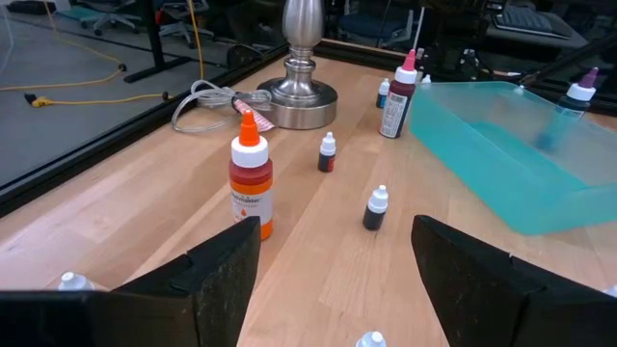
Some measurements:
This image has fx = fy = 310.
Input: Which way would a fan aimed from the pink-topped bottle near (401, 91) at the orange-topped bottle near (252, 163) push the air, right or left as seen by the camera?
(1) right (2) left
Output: 2
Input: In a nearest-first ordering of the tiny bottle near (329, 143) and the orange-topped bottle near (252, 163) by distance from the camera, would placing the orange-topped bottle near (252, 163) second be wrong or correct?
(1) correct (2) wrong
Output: 2
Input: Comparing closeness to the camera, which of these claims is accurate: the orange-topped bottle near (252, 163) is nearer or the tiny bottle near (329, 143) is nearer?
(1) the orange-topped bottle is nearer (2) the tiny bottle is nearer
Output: 1
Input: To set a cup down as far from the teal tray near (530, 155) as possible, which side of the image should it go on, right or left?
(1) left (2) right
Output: 1
